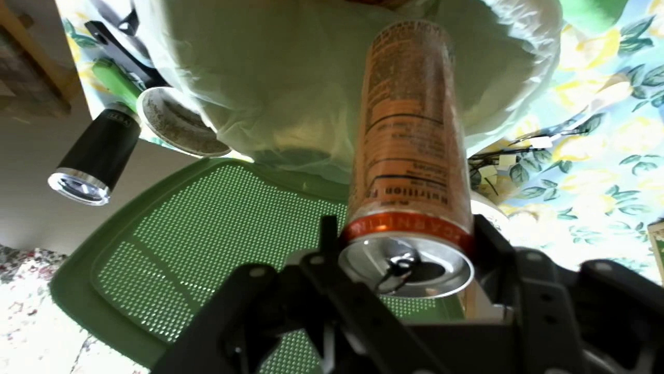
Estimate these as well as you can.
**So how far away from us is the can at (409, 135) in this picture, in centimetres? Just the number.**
15.5

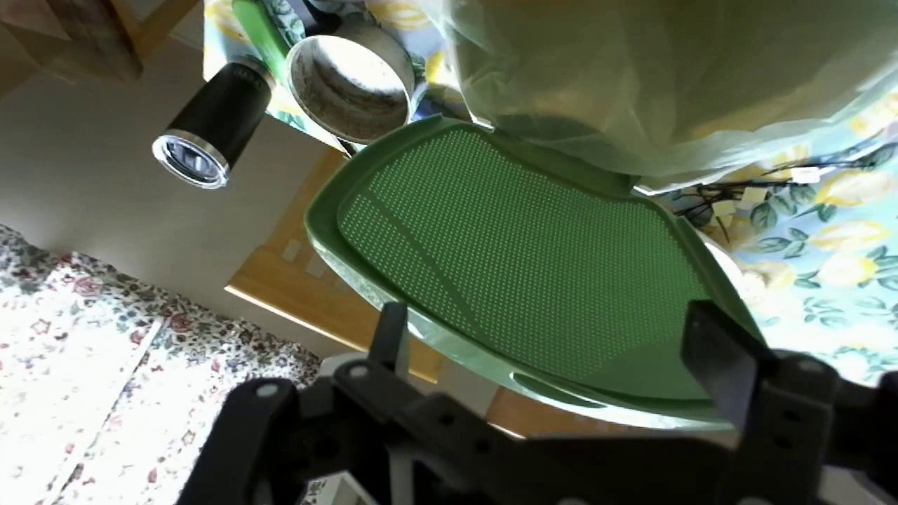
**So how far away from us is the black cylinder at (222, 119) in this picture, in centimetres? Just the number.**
64.1

